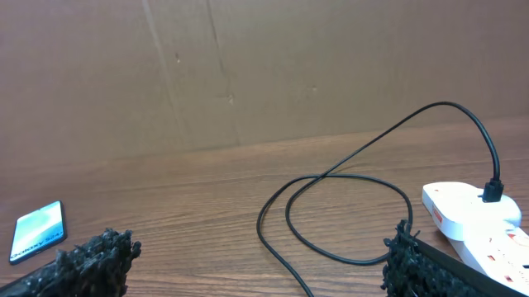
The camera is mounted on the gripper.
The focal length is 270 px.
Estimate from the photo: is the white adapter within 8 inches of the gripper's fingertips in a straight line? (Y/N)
N
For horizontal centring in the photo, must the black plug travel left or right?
left
